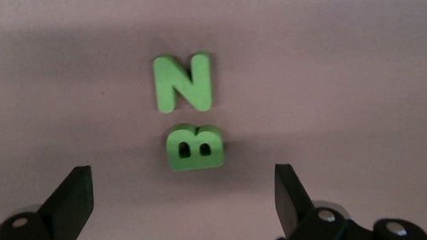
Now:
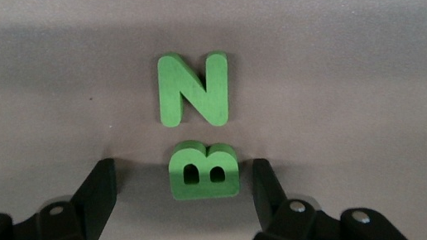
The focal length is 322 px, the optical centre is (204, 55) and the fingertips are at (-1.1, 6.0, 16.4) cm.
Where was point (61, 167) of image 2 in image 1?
[81, 148]
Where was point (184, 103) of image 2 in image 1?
[176, 94]
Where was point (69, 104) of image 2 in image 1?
[86, 98]
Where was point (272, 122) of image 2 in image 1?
[249, 106]
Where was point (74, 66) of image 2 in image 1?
[88, 67]
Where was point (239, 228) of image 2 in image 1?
[225, 191]
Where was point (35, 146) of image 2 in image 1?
[60, 132]
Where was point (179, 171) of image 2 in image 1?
[175, 148]
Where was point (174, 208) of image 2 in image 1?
[172, 177]
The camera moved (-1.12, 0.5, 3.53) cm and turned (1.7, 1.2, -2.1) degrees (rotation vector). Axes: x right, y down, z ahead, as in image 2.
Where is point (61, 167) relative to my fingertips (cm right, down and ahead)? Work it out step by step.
Same point in image 1: (81, 148)
Lens distortion: small
With the camera's turn undone = (81, 148) rotated by (-1.7, -1.2, 2.1) degrees = (68, 154)
Shift in y = 154 - 167 = -13 px
Pixels from centre = 154 - 55 = 99 px
Depth = (focal length * move down - pixels from centre * move ahead) / shift = (322 * 0.5 - 99 * 3.53) / (-13) = (161 - 349.47) / (-13) = -188.47 / (-13) = 14.5 cm
Right of the camera = (x - centre x) * depth / focal length = (61 - 204) * 14.5 / 322 = -6.4 cm
Down from the camera = (y - centre y) * depth / focal length = (167 - 55) * 14.5 / 322 = 5.0 cm
Offset = (right, down, depth) - fingertips = (-6.4, 5.0, 14.5) - (-1.1, 6.0, 16.4) = (-5.3, -1.0, -1.9) cm
If I closed now, would that point be between the fingertips? no
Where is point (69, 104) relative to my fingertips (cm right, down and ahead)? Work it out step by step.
Same point in image 1: (86, 98)
Lens distortion: small
With the camera's turn undone = (86, 98) rotated by (-1.7, -1.2, 2.1) degrees = (76, 104)
Shift in x = 76 - 69 = 7 px, too small to triangulate
Depth: about 14.8 cm
Right of the camera = (x - centre x) * depth / focal length = (69 - 204) * 14.8 / 322 = -6.2 cm
Down from the camera = (y - centre y) * depth / focal length = (104 - 55) * 14.8 / 322 = 2.3 cm
Offset = (right, down, depth) - fingertips = (-6.2, 2.3, 14.8) - (-1.1, 6.0, 16.4) = (-5.1, -3.7, -1.6) cm
If I closed now, would that point be between the fingertips? no
